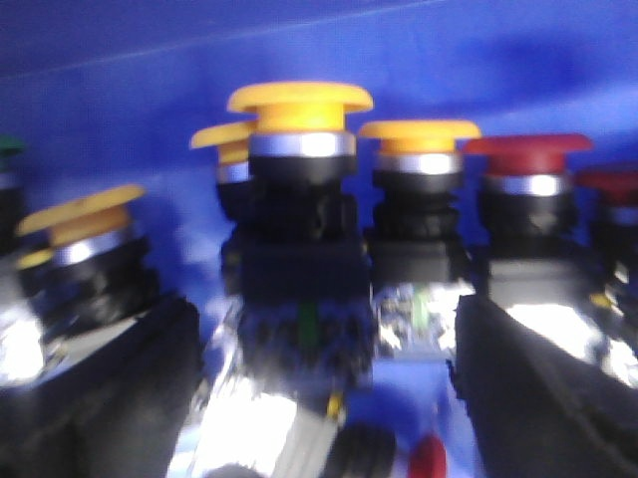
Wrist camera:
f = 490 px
Check the distance from my fingertips to the yellow button near 289,107. Reply in plain English.
Answer:
Roughly 0.064 meters.
vertical offset, wrist-cam image, gripper line to the red button near 528,154
Reply in plain English.
Answer:
The red button near 528,154 is 0.039 meters up.
Which direction, left or right, aligns the end effector with the red button near 528,154? Reply in plain English.
Answer:
My answer: right.
gripper pushed 0.07 meters where it points... still short of the red button near 528,154? Write 1 for yes and 0 for no.
Answer:
0
